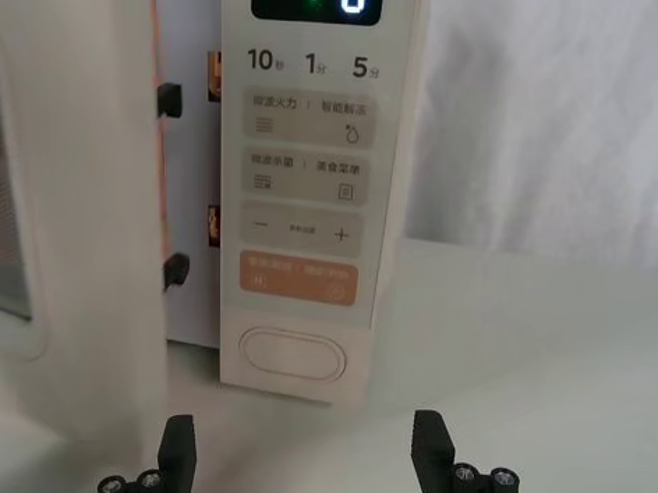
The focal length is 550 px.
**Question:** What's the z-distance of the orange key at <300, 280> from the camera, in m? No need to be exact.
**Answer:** About 0.27 meters

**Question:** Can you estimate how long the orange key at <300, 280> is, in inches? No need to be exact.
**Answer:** About 2 inches

